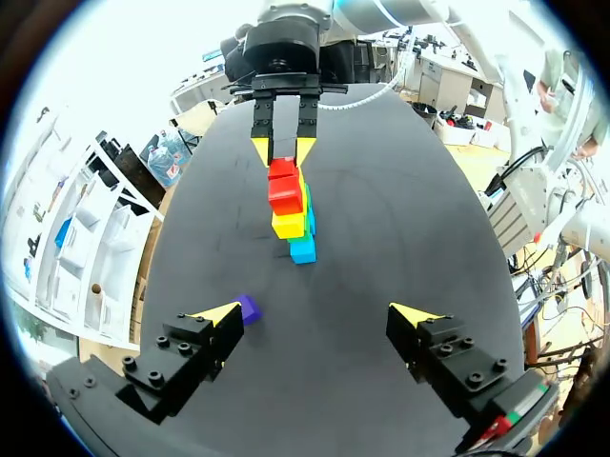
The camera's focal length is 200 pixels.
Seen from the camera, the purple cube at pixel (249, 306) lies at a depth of 23.3 cm.
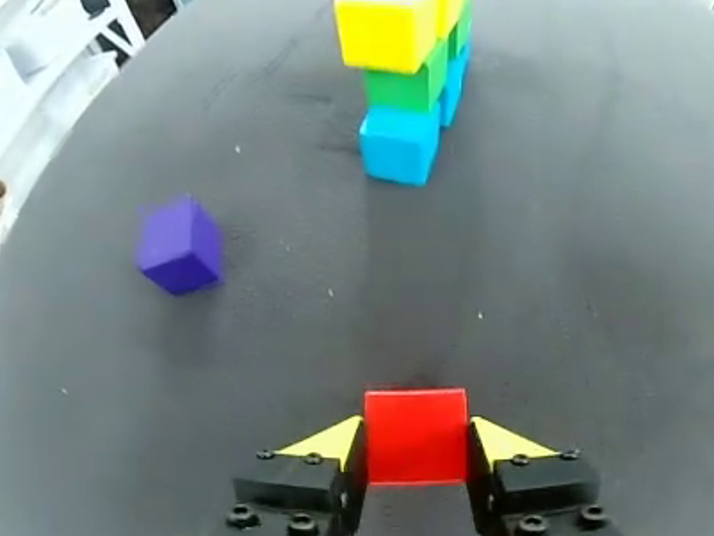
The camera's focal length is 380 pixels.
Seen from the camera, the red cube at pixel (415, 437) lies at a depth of 10.1 cm.
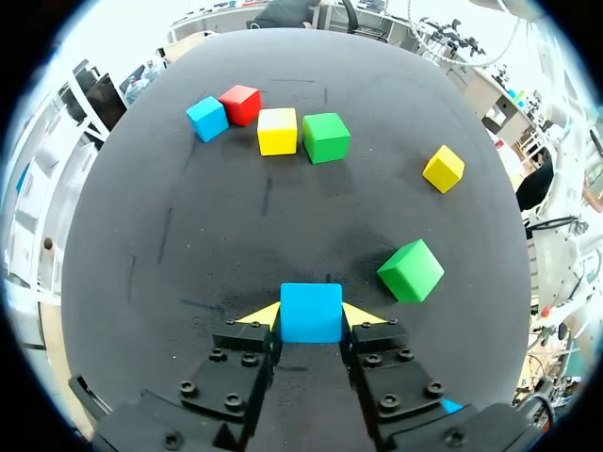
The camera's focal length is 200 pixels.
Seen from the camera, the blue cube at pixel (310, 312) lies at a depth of 9.3 cm.
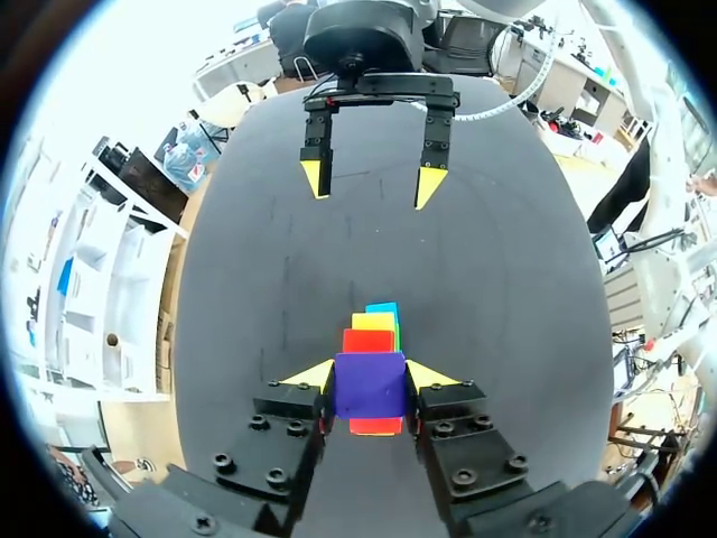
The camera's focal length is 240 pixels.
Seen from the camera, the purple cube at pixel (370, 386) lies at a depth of 9.4 cm.
